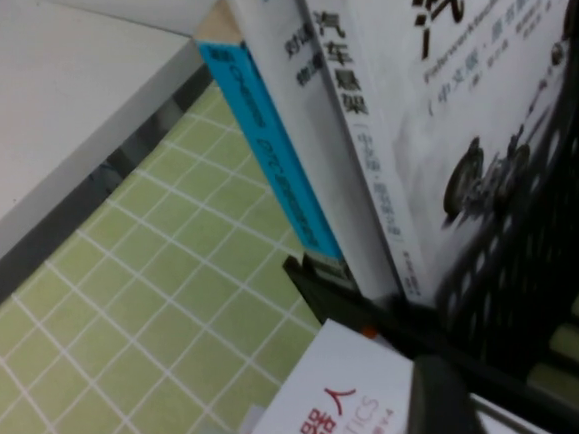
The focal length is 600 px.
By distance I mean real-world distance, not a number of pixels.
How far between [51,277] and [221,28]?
0.418 meters

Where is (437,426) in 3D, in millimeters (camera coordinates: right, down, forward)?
(21, 30, 86)

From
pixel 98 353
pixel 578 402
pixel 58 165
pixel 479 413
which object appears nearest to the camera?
pixel 479 413

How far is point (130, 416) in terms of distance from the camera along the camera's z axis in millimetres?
424

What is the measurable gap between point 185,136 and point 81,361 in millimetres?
240

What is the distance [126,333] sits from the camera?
1.541 feet

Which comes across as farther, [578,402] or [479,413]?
[578,402]

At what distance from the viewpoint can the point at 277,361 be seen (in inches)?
15.98

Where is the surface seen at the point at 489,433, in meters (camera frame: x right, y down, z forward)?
(0.070, 0.076, 0.213)

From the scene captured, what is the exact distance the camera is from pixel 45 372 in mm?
478

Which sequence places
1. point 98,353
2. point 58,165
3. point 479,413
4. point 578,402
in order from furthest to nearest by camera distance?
point 58,165
point 98,353
point 578,402
point 479,413

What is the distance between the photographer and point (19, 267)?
64.5 centimetres

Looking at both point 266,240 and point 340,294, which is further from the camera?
point 266,240

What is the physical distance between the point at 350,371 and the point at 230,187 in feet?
1.021

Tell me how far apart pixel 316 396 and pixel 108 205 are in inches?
15.64

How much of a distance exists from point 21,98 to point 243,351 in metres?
0.523

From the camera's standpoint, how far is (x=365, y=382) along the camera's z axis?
23.2 centimetres

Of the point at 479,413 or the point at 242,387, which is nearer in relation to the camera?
the point at 479,413

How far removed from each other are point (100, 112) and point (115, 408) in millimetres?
359

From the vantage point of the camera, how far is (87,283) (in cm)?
52.0

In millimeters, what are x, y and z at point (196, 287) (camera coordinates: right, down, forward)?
(-73, 55, 471)

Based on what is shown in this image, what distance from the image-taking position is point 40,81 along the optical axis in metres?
0.773

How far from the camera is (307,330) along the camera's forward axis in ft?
1.351
